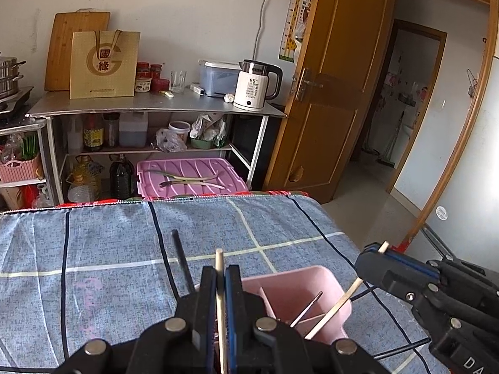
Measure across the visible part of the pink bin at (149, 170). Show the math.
Physical span ≈ 53.8 cm
Edges: (138, 179), (238, 175)
Span in pixels = √((238 - 138)² + (179 - 175)²) = 100 px
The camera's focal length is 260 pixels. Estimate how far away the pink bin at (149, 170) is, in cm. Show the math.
Distance = focal length · physical span / span in pixels = 260 · 53.8 / 100 = 139.9 cm
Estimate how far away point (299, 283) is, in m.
0.25
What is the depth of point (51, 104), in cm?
88.3
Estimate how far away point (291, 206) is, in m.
0.59
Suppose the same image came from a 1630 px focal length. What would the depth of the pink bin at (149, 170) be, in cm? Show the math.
Distance = focal length · physical span / span in pixels = 1630 · 53.8 / 100 = 876.9 cm
